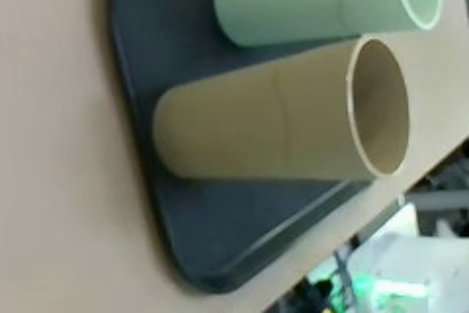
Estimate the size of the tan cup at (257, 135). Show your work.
Actual size: about 16.7 cm
Edges: (162, 159), (407, 98)
Size in the image = sqrt((407 - 162)^2 + (159 - 98)^2) = 252 px
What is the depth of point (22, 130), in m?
0.388
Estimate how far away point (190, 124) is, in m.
0.453
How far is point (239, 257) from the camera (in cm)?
55.1
